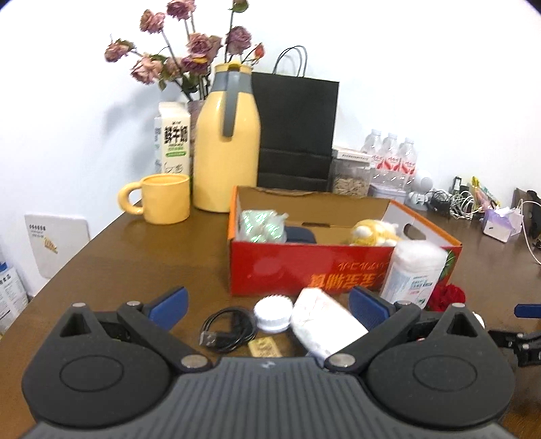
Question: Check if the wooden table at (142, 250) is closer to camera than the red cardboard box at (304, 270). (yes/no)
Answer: no

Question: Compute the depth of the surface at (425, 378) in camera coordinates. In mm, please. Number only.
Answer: 45

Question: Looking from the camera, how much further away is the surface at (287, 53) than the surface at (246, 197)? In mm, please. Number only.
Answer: 149

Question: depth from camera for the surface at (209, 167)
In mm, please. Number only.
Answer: 479

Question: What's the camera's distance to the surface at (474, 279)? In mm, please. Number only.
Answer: 336

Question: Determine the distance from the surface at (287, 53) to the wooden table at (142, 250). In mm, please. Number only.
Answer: 646

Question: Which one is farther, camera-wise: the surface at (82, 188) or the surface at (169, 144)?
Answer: surface at (82, 188)

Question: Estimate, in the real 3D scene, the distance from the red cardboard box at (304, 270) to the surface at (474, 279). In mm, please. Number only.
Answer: 345

